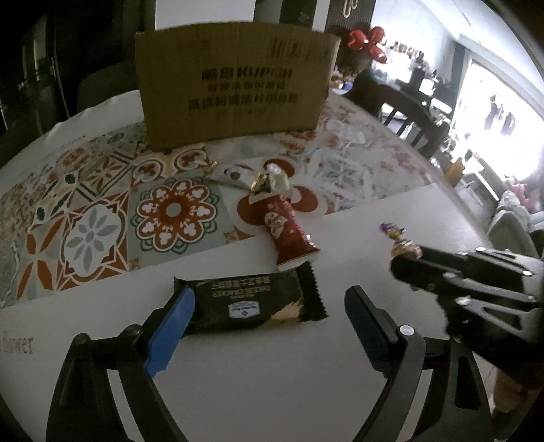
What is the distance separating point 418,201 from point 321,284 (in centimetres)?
18.8

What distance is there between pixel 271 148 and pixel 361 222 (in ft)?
0.44

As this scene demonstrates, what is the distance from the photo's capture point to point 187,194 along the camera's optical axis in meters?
0.18

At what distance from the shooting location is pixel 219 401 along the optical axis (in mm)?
89

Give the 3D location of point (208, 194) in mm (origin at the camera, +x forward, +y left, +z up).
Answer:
(181, 55, 33)

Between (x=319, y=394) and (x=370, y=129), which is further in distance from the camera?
(x=370, y=129)

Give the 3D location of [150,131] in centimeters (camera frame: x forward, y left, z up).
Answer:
(18.8, 13.4, 11.2)

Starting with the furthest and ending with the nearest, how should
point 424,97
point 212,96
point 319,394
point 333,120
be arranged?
1. point 424,97
2. point 333,120
3. point 212,96
4. point 319,394

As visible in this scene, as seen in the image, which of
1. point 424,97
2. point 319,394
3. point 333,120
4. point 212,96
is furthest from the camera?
point 424,97

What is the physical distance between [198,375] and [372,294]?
5.23 inches

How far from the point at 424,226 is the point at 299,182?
0.15 m

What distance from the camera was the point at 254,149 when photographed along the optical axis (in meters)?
0.23

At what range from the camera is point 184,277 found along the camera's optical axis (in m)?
0.13

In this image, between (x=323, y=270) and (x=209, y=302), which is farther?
(x=323, y=270)

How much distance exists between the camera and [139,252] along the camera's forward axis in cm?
13.9

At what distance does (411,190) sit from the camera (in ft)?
0.75

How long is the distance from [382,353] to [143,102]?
26.6 centimetres

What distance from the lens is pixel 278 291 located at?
12.6 centimetres

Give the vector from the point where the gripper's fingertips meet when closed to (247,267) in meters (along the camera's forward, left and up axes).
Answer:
(0.014, 0.015, 0.009)

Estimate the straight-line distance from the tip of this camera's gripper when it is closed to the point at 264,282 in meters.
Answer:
0.004

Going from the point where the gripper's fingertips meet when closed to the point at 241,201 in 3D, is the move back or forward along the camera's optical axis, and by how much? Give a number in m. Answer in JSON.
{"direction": "forward", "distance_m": 0.050}

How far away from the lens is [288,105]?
22.8cm

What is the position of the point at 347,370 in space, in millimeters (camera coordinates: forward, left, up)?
(107, -50, -90)

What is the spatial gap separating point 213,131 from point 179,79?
8.0cm

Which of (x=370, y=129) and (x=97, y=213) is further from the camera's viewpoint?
(x=370, y=129)

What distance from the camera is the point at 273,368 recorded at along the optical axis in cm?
10.6

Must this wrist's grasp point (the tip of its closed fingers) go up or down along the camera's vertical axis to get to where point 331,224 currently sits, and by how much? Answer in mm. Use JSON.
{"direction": "up", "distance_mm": 40}
